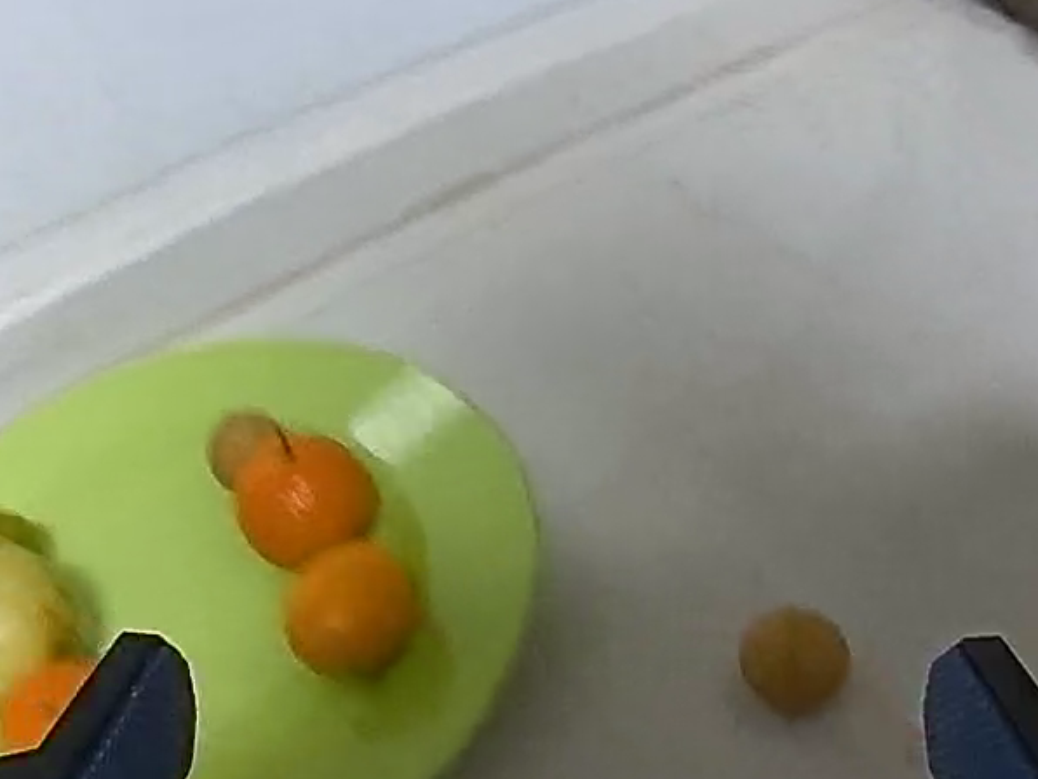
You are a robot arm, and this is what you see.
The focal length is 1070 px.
Rotating the image by a half turn, which half holds the lime-green plate located at (305, 762), left or right?

Right.

Splitting the photo down the middle, which half would be wrong to throw away if the brown round fruit located at (798, 659) is needed, left or right?

Right.

